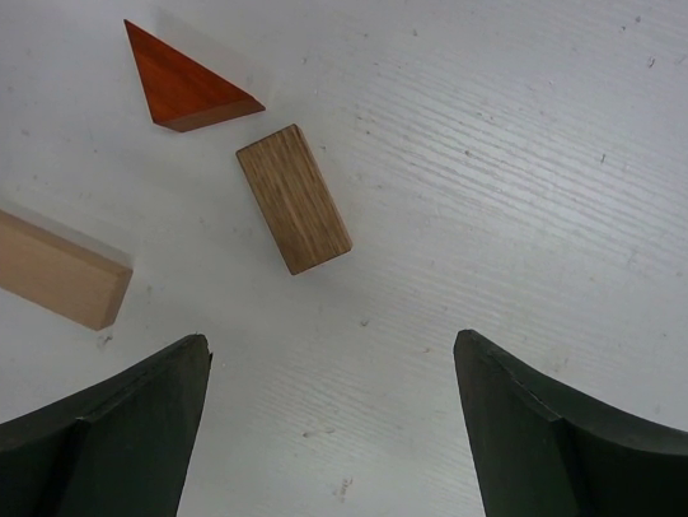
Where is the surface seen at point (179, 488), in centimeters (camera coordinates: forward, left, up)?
(12.1, 4.0, -5.6)

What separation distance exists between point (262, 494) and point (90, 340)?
11.5 centimetres

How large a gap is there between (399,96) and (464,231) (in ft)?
0.22

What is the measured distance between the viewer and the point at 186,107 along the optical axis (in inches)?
7.97

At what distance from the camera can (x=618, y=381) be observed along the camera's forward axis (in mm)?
230

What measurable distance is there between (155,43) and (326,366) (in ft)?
0.51

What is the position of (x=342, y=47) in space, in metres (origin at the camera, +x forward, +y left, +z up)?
(0.223, 0.001, 0.092)

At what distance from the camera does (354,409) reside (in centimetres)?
24.1

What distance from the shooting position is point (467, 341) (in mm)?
135

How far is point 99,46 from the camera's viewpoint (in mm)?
231

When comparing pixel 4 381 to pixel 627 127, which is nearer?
pixel 627 127

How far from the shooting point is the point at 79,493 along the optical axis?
0.08 metres

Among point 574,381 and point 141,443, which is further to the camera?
point 574,381

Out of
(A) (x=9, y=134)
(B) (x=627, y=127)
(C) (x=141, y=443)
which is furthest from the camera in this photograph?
(A) (x=9, y=134)

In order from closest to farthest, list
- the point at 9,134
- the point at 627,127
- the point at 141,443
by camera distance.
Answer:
the point at 141,443, the point at 627,127, the point at 9,134

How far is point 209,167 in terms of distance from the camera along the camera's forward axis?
0.23m

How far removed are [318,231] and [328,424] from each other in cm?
9.6

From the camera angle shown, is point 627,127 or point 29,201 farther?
point 29,201

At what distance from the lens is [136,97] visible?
232 mm

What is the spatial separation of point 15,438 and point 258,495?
20.0cm

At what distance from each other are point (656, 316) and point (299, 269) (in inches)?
6.47

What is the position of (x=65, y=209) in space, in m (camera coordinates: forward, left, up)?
(0.240, 0.133, 0.023)

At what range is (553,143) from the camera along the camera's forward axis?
22.1 cm
